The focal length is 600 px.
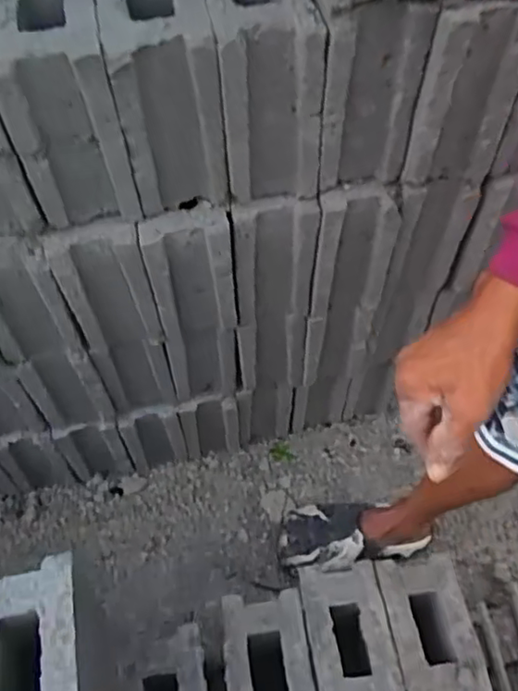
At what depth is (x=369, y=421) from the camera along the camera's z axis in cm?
118.2

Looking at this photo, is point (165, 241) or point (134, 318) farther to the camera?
point (134, 318)

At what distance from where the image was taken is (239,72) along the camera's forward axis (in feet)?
1.678

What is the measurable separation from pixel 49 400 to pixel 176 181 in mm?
413

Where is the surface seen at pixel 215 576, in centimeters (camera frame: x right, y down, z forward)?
(-7.1, 38.1, 102.6)

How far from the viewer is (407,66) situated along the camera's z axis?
542mm

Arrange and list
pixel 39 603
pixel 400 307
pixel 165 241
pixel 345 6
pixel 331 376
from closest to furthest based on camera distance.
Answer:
1. pixel 345 6
2. pixel 39 603
3. pixel 165 241
4. pixel 400 307
5. pixel 331 376

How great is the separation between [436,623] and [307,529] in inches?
11.12

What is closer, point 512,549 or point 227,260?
point 227,260

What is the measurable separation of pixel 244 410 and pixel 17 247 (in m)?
0.517

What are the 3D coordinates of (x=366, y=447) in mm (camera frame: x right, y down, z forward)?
(206, 193, 1162)

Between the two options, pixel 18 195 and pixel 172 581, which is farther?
pixel 172 581

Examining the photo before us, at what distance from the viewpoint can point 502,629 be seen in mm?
943

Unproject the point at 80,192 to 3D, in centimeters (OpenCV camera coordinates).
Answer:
(-18.3, -15.7, 61.4)

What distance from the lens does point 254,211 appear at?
2.154ft

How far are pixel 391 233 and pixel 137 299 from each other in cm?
31.4

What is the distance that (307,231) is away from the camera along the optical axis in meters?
0.681

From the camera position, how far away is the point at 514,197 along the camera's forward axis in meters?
0.706

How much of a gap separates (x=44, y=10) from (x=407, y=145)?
1.214ft

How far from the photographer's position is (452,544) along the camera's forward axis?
1.057 m

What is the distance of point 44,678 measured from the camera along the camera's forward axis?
53.8 centimetres

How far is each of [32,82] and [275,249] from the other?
0.313 m

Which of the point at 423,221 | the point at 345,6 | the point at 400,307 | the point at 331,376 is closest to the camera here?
the point at 345,6
